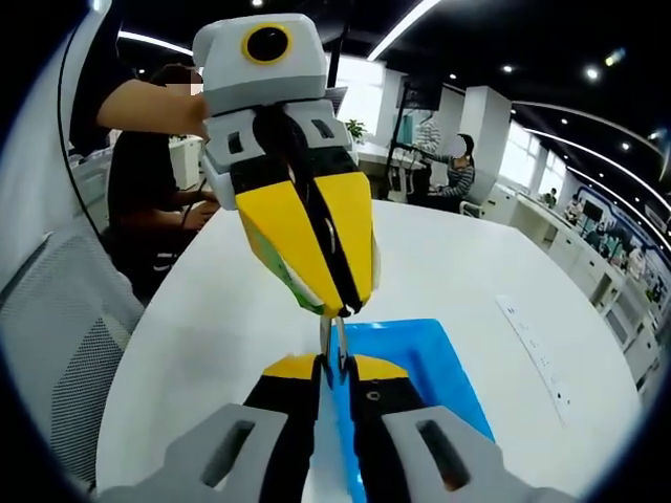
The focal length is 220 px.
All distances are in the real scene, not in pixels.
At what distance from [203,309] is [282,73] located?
26.6 centimetres

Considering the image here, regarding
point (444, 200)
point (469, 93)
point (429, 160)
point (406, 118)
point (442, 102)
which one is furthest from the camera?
point (442, 102)

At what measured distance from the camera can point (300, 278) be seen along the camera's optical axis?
61 millimetres

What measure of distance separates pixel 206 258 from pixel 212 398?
9.35 inches

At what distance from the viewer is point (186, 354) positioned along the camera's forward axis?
183 millimetres

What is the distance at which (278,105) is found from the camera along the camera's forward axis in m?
0.111

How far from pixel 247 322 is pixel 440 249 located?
423 millimetres

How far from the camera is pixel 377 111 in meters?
3.487

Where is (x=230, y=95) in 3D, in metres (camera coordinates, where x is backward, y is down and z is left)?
(-0.092, -0.092, 0.062)

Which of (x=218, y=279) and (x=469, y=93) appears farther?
(x=469, y=93)

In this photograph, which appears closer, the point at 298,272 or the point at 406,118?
the point at 298,272

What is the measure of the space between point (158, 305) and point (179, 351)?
8.7 centimetres

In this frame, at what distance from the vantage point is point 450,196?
6.106ft

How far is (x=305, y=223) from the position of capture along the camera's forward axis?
0.067 meters

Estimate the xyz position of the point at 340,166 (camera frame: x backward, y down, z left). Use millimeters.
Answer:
(-84, -36, -1)

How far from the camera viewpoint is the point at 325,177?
0.080 meters

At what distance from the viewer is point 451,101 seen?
3.211 meters

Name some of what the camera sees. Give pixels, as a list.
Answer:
- thin tweezers (326, 335)
